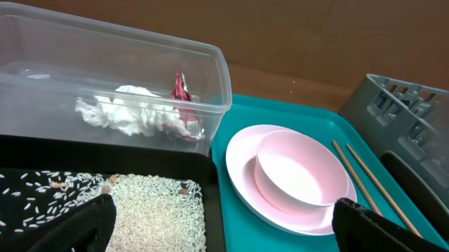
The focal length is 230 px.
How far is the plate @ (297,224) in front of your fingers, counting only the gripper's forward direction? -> ~4.7 inches
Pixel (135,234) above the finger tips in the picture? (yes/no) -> no
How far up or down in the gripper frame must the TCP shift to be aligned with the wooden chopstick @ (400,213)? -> down: 7.2 inches
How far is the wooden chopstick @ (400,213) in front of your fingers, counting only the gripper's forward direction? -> ~6.6 inches
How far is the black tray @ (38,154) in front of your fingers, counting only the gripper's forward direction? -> ~5.0 inches
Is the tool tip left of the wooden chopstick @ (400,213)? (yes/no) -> yes
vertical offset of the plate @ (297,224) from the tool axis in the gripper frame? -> down: 5.9 inches
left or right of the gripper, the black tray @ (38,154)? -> left
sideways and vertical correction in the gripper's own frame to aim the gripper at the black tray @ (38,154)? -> left: 7.7 inches / down: 2.3 inches
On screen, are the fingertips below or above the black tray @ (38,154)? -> below
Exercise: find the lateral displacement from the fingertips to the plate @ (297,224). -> right: 3.3 inches
